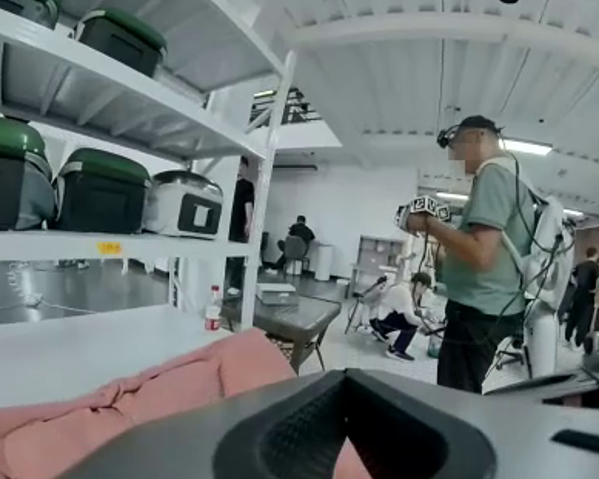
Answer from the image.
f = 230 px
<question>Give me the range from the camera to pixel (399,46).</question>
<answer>about 1.56 meters</answer>
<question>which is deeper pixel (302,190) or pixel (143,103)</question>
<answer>pixel (302,190)</answer>
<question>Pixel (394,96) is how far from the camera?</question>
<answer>about 2.28 meters</answer>
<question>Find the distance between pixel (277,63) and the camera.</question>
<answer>about 0.92 meters</answer>
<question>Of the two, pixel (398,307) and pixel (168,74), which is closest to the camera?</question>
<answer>pixel (168,74)</answer>
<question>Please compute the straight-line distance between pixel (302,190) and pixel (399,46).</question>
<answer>about 3.49 meters</answer>
